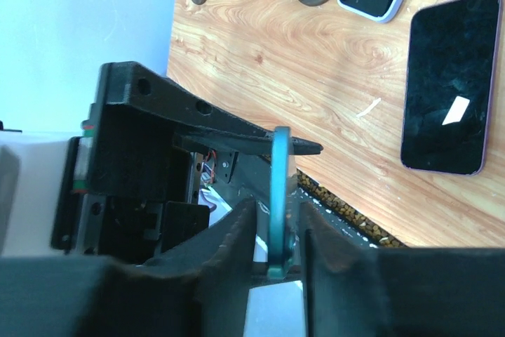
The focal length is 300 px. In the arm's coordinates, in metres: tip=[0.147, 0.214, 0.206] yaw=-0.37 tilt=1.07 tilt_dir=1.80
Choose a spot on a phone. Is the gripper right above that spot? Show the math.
Phone: at (454, 31)
Going straight down, the gripper lands at: (432, 175)
Offset right in the image ≈ 0.020 m
Offset up in the image ≈ 0.123 m
Image right, in the arm's axes = (cos(yaw), sin(yaw)) = (cos(-0.37), sin(-0.37)) = (0.932, -0.362)
Image up, in the arm's axes = (-sin(yaw), cos(yaw)) = (0.362, 0.932)
Move = offset right * image right + offset up * image up = 0.020 * (0.932, -0.362) + 0.123 * (0.362, 0.932) = (0.063, 0.107) m
Goal = tip + move = (0.147, 0.214) + (0.063, 0.107) = (0.210, 0.321) m
Distance to move = sqrt(0.063^2 + 0.107^2) = 0.124 m
Lined up (within 0.02 m)? 0.124 >= 0.02, so no
